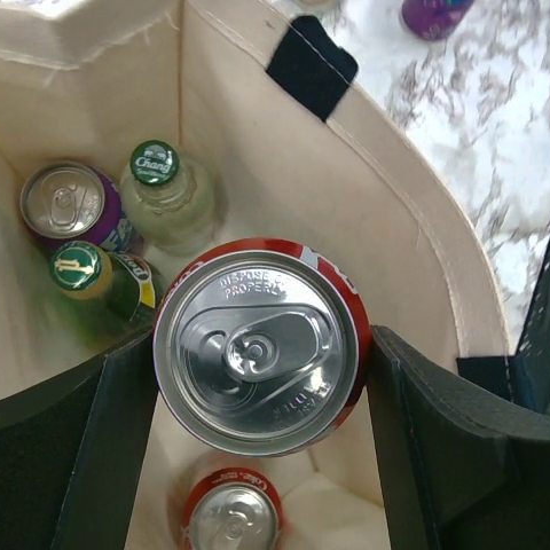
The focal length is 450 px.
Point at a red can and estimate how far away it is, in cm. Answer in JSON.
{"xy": [264, 337], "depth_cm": 11.8}
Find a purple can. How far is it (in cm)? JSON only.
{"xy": [432, 20], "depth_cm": 46.9}
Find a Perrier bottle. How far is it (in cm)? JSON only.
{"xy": [83, 262], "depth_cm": 21.9}
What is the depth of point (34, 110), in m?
0.232
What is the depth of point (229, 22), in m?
0.206
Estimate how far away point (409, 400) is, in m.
0.095
